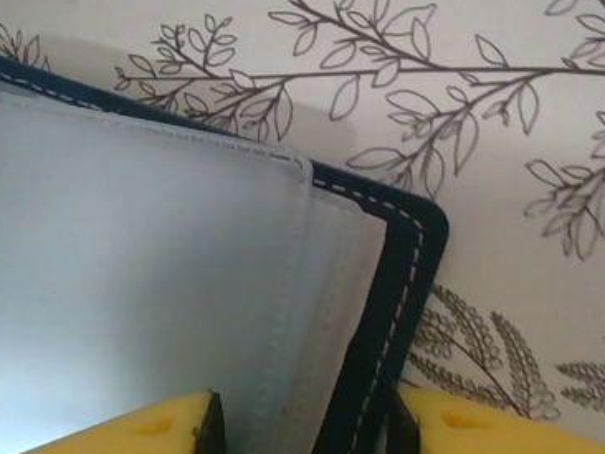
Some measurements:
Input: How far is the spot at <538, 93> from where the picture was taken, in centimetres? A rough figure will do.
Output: I'd estimate 9 cm.
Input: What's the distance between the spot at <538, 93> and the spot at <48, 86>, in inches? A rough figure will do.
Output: Roughly 3 in in a straight line.
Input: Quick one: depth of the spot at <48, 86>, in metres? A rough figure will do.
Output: Roughly 0.10 m.
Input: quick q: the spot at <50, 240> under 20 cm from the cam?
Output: yes
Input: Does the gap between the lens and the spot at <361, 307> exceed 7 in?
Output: no
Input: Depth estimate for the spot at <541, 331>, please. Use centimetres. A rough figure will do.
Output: Its depth is about 10 cm.
